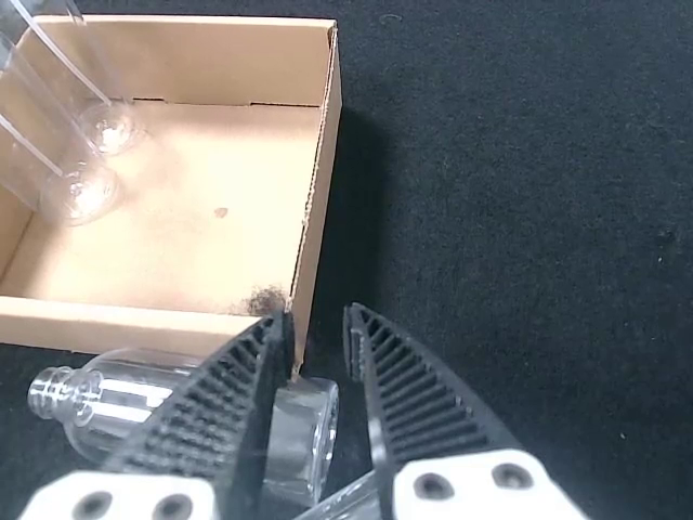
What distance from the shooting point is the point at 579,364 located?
196mm

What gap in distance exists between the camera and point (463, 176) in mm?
240

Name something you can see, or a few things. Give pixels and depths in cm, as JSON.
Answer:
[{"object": "cardboard box", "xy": [321, 164], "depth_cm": 20.4}]

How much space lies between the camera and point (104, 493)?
0.235 feet

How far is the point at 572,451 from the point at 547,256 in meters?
0.08

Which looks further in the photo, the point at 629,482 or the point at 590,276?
the point at 590,276

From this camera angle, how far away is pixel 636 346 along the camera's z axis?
0.647ft

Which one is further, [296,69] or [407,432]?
[296,69]

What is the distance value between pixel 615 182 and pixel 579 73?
0.231ft

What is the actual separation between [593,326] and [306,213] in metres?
0.13

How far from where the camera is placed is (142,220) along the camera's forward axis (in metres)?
0.24

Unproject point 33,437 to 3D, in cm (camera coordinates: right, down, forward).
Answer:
(-12.5, 7.5, 20.1)

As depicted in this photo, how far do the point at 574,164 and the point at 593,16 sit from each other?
0.11 metres

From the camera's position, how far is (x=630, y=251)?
0.707 ft

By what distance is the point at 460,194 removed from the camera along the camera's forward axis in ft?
0.77

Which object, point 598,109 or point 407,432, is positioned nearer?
point 407,432

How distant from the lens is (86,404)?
18.0 cm

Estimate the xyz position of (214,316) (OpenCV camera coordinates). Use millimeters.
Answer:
(-39, 20, 153)
